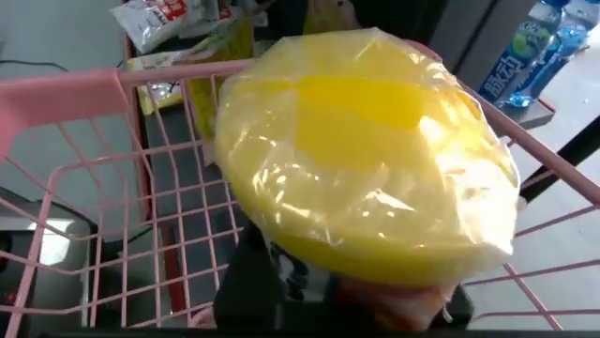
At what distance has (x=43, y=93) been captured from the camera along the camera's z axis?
0.177 meters

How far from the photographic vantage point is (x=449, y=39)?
317mm

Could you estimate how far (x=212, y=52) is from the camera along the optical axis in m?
0.375

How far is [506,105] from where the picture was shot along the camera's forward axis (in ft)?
2.039

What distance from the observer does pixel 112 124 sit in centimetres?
105.3

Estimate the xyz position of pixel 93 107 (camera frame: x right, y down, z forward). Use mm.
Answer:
(-129, -39, 193)

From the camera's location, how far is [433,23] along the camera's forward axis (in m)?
0.292

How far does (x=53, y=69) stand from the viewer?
1192 mm

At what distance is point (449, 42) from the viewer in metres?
0.321

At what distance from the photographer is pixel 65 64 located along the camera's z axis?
3.961 feet
